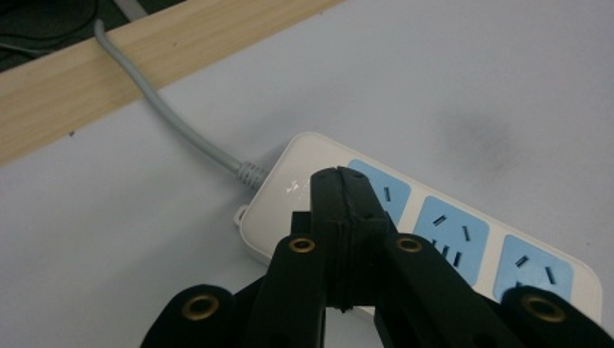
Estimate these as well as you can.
The estimated depth of point [57, 305] from the camera is 15.1 cm.
Along the camera's viewing axis, the power strip located at [435, 232] is 15.0 cm out.
The distance from the camera to point [584, 145] is 21.9 cm.
The estimated depth of point [258, 52] from the camera is 22.9 cm.
Point [327, 108] appears at a camera distance of 21.4 cm.
